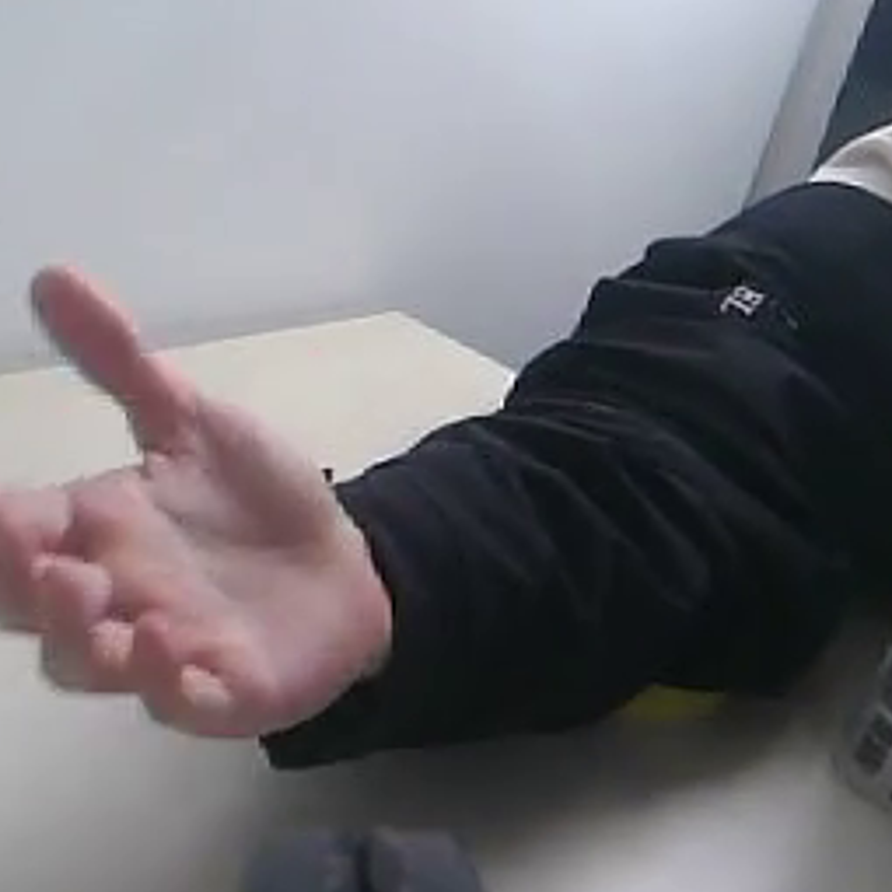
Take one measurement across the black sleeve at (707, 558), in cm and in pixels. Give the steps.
Actual span: about 17.4 cm
Edges: (561, 344), (790, 679)
Apparent span = sqrt((790 - 561)^2 + (679 - 344)^2) = 406 px
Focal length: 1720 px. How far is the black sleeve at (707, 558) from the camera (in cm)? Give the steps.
Depth = focal length * actual span / apparent span = 1720 * 17.4 / 406 = 73.7 cm
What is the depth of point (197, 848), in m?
0.586
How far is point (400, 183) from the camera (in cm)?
111.3
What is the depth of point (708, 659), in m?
0.703
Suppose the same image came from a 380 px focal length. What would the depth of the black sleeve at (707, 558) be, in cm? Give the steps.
Depth = focal length * actual span / apparent span = 380 * 17.4 / 406 = 16.3 cm
